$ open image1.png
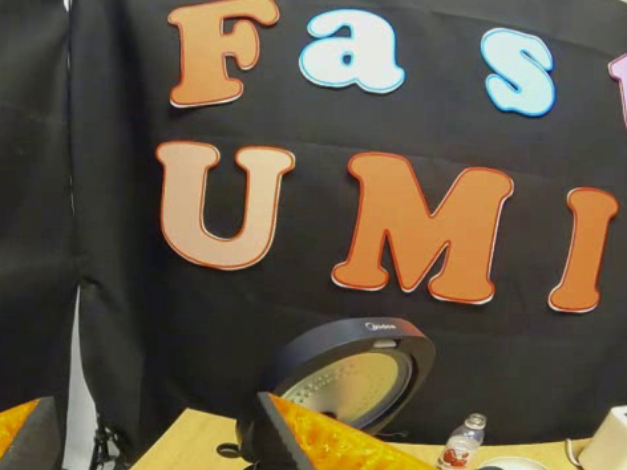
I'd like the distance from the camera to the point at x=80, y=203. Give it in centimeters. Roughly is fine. 91
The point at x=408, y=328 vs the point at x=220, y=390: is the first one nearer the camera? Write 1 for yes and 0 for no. 1
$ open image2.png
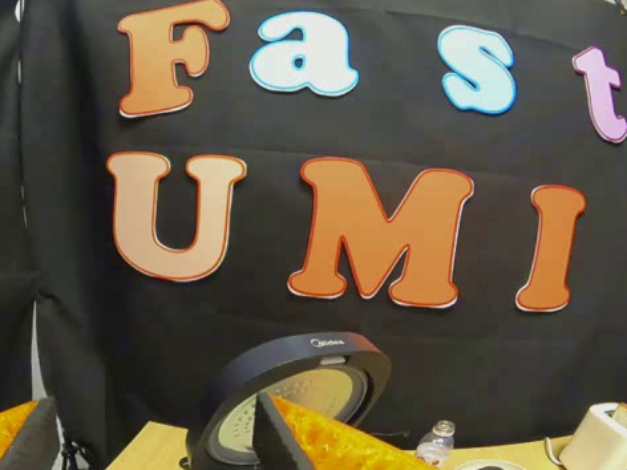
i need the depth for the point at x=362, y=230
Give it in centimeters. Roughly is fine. 87
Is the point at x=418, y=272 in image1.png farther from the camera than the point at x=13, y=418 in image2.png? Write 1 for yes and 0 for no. 1
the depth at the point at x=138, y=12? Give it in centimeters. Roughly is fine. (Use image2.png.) 84
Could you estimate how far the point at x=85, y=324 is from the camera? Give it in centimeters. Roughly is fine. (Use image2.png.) 92
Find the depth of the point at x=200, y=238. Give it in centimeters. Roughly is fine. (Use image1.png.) 93
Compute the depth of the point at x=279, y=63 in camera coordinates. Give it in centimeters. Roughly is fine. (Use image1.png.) 89
